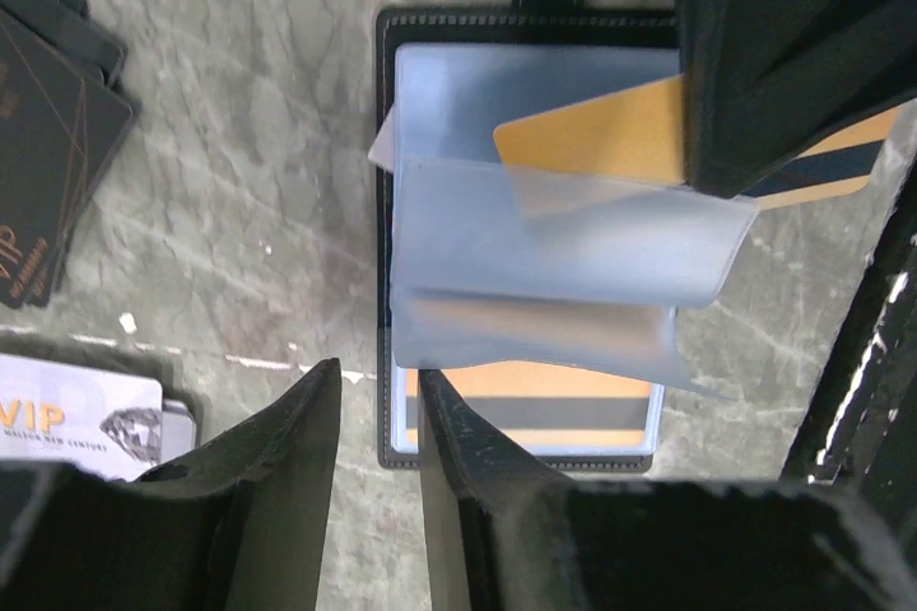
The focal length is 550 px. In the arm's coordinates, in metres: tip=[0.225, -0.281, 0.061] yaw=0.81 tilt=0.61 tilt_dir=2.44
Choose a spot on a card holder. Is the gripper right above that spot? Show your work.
Card holder: at (460, 102)
Spot straight below the gripper: (390, 320)
Error right in the picture ≈ 0.022 m
Error up in the picture ≈ 0.073 m
Picture right, in the arm's axes = (cos(yaw), sin(yaw)) = (cos(0.81), sin(0.81)) = (0.689, 0.724)
Picture up, in the arm's axes = (-sin(yaw), cos(yaw)) = (-0.724, 0.689)
Move = error right · picture right + error up · picture up = 0.022 · (0.689, 0.724) + 0.073 · (-0.724, 0.689) = (-0.038, 0.066) m
Goal = tip + move = (0.225, -0.281) + (-0.038, 0.066) = (0.187, -0.215) m
Length of the move = √((-0.038)² + 0.066²) = 0.076 m
Lined up (within 0.02 m)? 0.076 ≥ 0.02, so no
